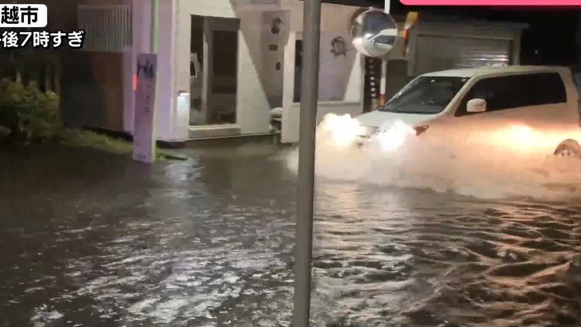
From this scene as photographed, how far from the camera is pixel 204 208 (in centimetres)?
809

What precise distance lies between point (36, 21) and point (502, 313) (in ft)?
17.3

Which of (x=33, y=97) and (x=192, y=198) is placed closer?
(x=192, y=198)

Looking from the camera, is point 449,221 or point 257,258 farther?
point 449,221

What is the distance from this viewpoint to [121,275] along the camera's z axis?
5.80 meters

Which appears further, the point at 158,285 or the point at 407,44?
the point at 407,44

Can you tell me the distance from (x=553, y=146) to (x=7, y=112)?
8527mm

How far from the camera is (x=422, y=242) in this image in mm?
7014

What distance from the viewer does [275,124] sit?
1388cm

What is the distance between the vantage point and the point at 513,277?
237 inches

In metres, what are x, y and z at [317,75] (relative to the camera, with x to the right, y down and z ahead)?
(0.10, -0.33, 2.76)

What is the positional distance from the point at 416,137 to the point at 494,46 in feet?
27.2

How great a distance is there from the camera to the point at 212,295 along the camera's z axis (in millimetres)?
5427

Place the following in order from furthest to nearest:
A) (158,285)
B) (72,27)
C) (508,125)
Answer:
(72,27) → (508,125) → (158,285)

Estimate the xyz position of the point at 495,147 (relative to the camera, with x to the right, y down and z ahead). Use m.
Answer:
(2.94, -0.23, 10.43)

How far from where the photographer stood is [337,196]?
8.92 metres

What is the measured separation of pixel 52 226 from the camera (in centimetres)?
718

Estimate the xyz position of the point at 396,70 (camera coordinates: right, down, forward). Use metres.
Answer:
(2.22, -1.95, 15.22)

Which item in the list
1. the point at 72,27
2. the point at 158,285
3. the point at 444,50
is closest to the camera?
the point at 158,285

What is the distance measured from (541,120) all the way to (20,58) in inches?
345

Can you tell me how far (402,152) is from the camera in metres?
10.1

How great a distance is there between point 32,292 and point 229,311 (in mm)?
1486

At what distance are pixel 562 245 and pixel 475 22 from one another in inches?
412
